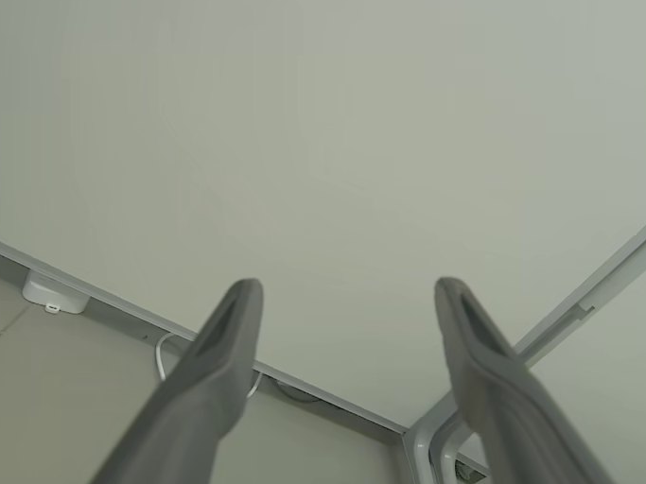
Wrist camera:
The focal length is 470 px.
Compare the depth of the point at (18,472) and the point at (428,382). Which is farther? point at (428,382)
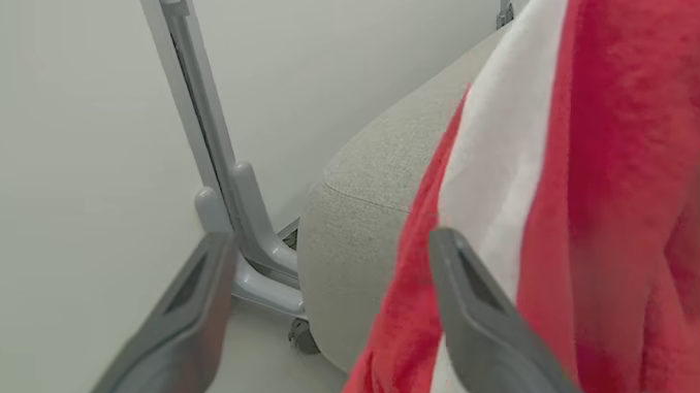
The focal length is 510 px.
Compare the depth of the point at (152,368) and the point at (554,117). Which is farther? point at (554,117)
